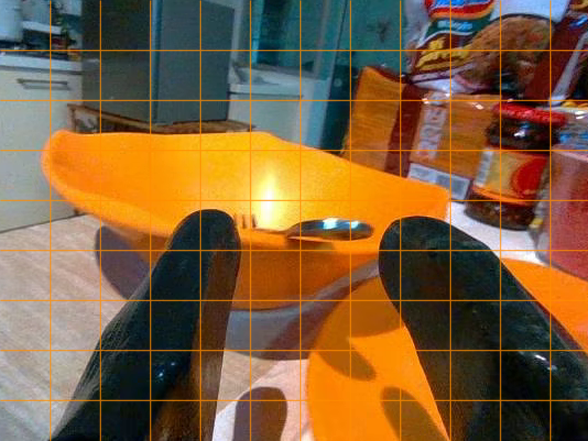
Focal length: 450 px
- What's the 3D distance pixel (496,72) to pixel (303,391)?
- around 16.4 inches
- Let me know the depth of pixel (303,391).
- around 6.6 inches
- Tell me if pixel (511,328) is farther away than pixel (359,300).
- no
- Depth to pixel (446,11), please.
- around 18.3 inches
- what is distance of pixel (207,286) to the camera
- around 2.8 inches
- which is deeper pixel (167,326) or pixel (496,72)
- pixel (496,72)
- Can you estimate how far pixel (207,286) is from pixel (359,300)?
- around 5.7 inches
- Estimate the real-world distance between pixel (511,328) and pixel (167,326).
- around 1.9 inches
